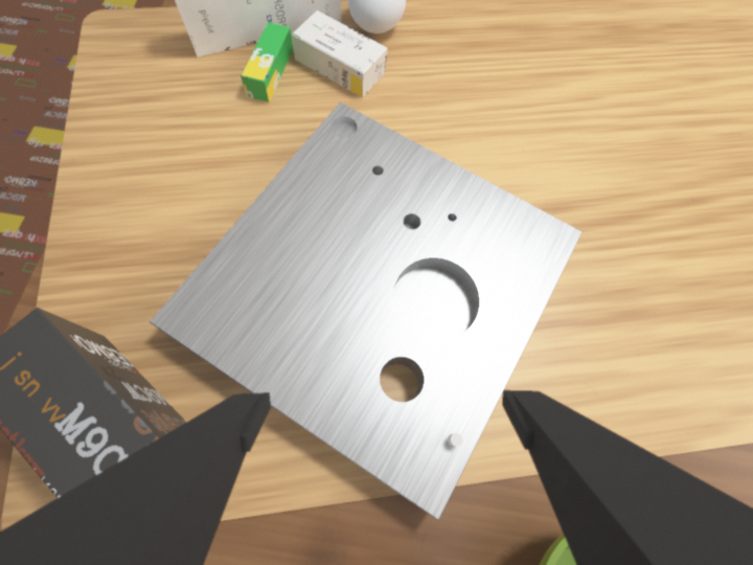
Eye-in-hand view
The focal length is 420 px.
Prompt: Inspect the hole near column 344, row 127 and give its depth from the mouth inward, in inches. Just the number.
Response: 0.2

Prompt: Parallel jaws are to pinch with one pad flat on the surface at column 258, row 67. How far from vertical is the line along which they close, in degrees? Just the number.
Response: 0

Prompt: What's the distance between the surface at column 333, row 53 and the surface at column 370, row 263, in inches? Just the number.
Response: 6.2

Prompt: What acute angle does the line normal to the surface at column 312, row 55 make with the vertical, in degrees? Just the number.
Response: 90

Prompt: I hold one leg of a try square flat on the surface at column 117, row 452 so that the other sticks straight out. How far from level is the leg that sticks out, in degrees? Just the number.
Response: 90

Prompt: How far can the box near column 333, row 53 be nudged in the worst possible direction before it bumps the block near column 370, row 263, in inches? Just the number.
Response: 1.2

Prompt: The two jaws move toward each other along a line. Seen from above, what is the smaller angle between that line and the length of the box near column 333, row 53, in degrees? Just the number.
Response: 34

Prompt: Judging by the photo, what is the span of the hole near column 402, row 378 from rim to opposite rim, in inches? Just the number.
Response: 0.9

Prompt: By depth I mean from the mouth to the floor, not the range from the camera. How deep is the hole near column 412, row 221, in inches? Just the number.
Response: 0.4

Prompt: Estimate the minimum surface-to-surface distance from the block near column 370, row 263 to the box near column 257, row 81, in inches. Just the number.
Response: 2.1

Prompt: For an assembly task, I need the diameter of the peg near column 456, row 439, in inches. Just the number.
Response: 0.2

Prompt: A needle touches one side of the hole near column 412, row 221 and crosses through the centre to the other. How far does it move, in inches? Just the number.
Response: 0.4

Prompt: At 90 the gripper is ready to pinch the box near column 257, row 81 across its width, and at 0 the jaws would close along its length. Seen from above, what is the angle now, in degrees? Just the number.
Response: 75

